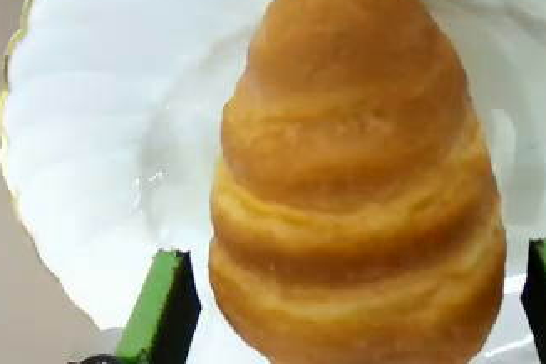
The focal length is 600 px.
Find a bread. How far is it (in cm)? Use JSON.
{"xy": [357, 245], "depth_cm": 10.9}
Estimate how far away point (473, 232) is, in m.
0.113
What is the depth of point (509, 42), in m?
0.118
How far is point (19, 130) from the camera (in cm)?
14.5
